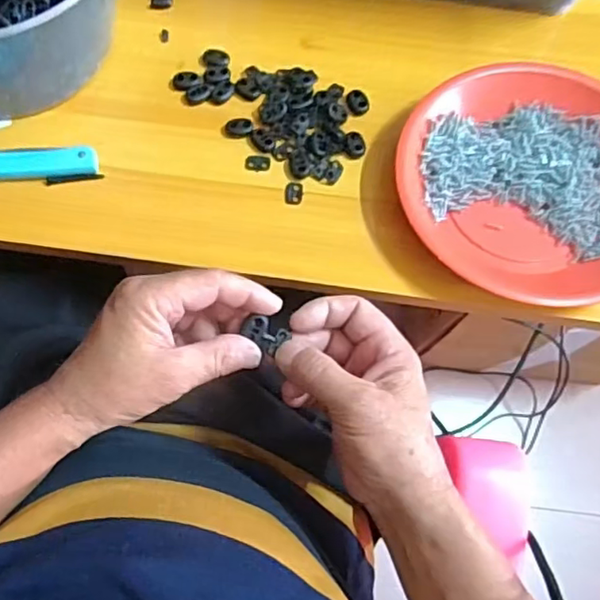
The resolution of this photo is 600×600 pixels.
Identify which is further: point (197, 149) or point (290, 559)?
point (197, 149)

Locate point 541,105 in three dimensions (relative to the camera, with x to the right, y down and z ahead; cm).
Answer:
(17.2, -14.1, 51.7)

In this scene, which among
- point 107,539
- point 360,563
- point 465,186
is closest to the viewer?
point 107,539

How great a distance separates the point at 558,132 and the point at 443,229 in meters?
0.122

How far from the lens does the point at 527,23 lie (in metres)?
0.577

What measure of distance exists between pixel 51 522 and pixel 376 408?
19.0 cm

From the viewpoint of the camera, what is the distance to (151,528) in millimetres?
274

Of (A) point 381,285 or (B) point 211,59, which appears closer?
(A) point 381,285

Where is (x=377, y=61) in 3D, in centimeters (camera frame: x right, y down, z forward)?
(5.3, -18.8, 52.7)

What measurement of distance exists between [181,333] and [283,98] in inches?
8.92

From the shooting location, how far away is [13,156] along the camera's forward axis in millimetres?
424

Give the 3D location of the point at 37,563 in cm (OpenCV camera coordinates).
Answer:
(-13.3, 13.5, 25.5)

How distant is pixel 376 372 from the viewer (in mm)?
354

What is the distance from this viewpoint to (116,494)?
11.56 inches

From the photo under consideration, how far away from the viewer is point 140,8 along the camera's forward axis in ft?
1.677

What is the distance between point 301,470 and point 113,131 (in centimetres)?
30.3

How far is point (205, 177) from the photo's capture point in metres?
0.460

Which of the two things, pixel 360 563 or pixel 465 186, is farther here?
pixel 465 186

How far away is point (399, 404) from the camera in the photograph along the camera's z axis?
33.8 centimetres

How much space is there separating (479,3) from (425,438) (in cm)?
40.6

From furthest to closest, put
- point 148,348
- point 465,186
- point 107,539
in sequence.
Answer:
point 465,186, point 148,348, point 107,539

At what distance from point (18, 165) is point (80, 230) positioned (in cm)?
7.5

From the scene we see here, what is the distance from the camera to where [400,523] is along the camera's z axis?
33.8 centimetres
